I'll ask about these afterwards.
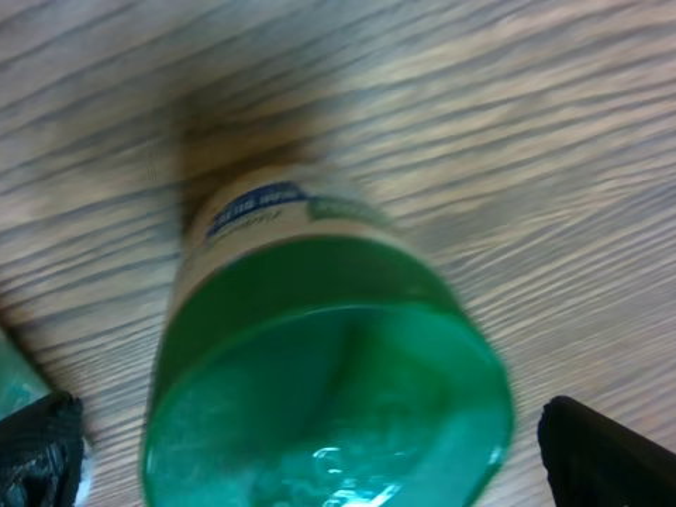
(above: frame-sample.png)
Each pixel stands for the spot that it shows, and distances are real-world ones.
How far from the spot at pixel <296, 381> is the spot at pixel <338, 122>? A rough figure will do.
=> Roughly 9 cm.
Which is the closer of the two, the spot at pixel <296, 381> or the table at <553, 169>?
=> Going with the spot at pixel <296, 381>.
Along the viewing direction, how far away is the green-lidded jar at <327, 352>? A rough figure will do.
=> It's 7 cm away.
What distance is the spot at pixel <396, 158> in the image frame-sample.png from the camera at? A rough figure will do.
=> I'd estimate 15 cm.
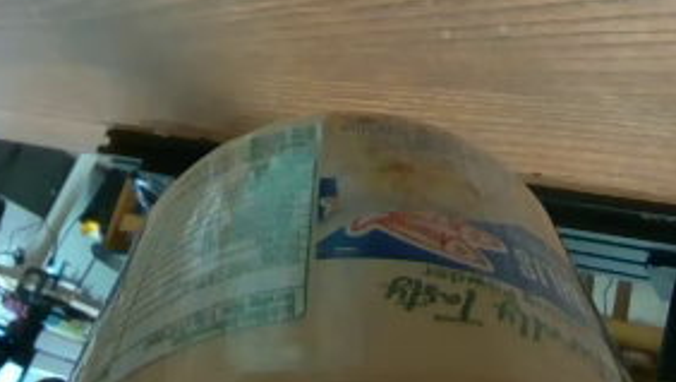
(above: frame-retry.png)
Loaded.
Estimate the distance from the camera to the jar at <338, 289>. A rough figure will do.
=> Close to 8 cm.
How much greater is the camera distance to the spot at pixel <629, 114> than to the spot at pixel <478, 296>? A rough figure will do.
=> Roughly 20 cm.
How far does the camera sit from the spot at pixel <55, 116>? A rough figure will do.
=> Close to 59 cm.
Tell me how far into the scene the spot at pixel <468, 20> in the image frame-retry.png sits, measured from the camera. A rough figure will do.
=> Approximately 26 cm.
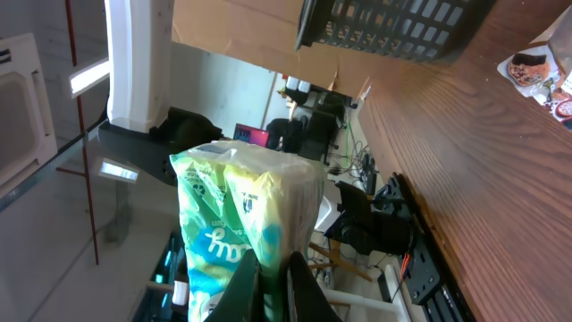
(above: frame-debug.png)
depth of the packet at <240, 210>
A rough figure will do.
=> Roughly 8 cm from the viewpoint.
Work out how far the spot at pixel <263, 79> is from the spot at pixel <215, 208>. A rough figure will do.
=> About 399 cm apart.
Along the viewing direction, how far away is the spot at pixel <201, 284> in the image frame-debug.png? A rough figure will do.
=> Roughly 10 cm from the viewpoint.
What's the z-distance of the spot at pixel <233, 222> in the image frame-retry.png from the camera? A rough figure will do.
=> Somewhere near 9 cm.
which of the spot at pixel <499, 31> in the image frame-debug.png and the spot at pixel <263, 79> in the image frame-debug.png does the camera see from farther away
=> the spot at pixel <263, 79> in the image frame-debug.png
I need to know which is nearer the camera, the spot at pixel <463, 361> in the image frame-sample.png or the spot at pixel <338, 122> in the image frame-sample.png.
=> The spot at pixel <463, 361> in the image frame-sample.png is closer to the camera.
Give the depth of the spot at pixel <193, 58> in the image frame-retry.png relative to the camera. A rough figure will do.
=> It's about 39 cm away.
